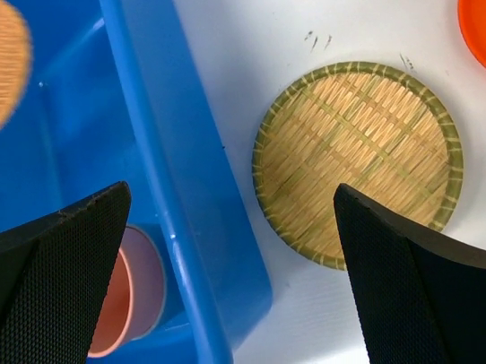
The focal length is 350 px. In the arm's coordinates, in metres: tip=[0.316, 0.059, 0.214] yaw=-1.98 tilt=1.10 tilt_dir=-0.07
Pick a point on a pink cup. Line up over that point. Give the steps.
Pink cup: pixel (134, 303)
Going straight down, the gripper lands at: (361, 191)
Offset right in the picture ≈ -0.099 m
Offset up in the picture ≈ -0.071 m
Picture right, in the arm's axes = (cos(yaw), sin(yaw)) = (cos(-1.98), sin(-1.98)) = (-0.398, -0.917)
Picture up, in the arm's axes = (-sin(yaw), cos(yaw)) = (0.917, -0.398)
Move = offset right × picture right + offset up × picture up = -0.099 × (-0.398, -0.917) + (-0.071) × (0.917, -0.398) = (-0.026, 0.119) m
Target = tip + move = (0.316, 0.059) + (-0.026, 0.119) = (0.290, 0.178) m
Length of the move = √((-0.026)² + 0.119²) = 0.122 m
Lined up already (within 0.02 m)? 0.122 ≥ 0.02, so no
